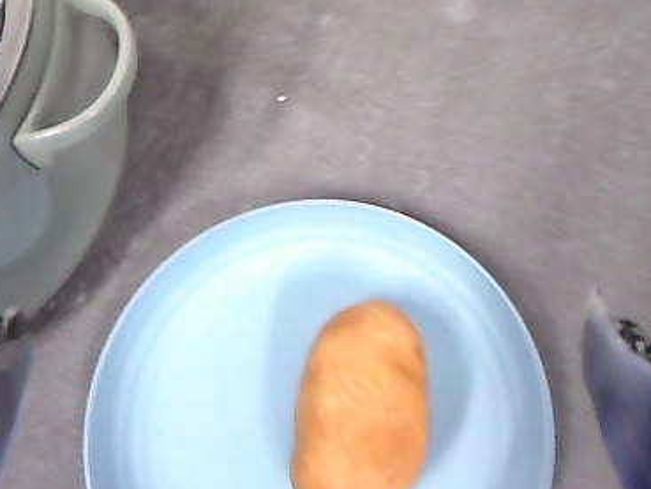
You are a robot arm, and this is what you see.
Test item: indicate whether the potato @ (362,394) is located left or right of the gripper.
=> right
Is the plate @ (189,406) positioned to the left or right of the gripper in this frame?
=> left
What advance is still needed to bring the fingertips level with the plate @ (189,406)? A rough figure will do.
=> roughly 186 mm
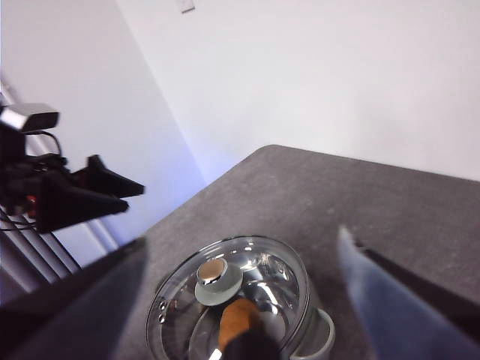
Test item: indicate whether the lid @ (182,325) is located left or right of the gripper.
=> left
